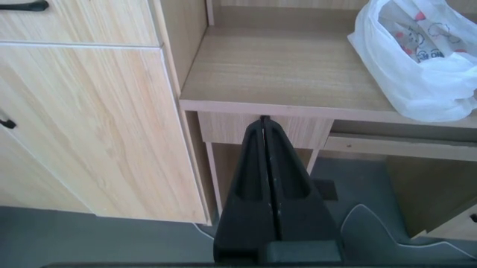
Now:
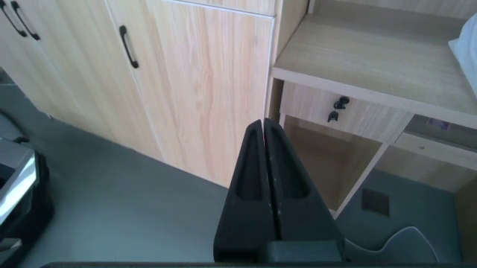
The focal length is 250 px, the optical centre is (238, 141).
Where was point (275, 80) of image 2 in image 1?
[187, 112]
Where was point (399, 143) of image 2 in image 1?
[328, 146]
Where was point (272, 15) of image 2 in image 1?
[158, 45]
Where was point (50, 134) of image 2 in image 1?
out of view
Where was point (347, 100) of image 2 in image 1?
[268, 118]
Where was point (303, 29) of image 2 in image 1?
[207, 45]
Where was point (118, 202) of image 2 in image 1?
out of view
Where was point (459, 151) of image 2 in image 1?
[380, 143]
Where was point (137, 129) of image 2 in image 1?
[47, 189]
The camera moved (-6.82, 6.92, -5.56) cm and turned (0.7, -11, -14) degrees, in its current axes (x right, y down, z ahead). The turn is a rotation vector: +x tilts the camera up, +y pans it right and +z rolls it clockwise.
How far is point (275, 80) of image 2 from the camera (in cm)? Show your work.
Same point in image 1: (187, 112)
Lens distortion: small
With the camera's turn undone = (187, 112) rotated by (-0.7, 11, 14) degrees = (243, 110)
Disparity in x = 243 − 275 = -32 px
Pixels from centre = 243 − 238 = 5 px
Depth = (focal length × move right − pixels from centre × move ahead) ÷ disparity = (250 × (-6.82) − 5 × (-5.56)) ÷ (-32) = (-1705 − (-27.8)) ÷ (-32) = -1677.2 ÷ (-32) = 52.4 cm
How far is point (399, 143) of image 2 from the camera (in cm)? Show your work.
Same point in image 1: (328, 146)
Lens distortion: small
With the camera's turn undone = (328, 146) rotated by (-0.7, 11, 14) degrees = (382, 180)
Disparity in y = 180 − 143 = 37 px
Pixels from centre = 180 − 141 = 39 px
Depth = (focal length × move down − pixels from centre × move ahead) ÷ disparity = (250 × 6.92 − 39 × (-5.56)) ÷ 37 = (1730 − (-216.84)) ÷ 37 = 1946.84 ÷ 37 = 52.6 cm
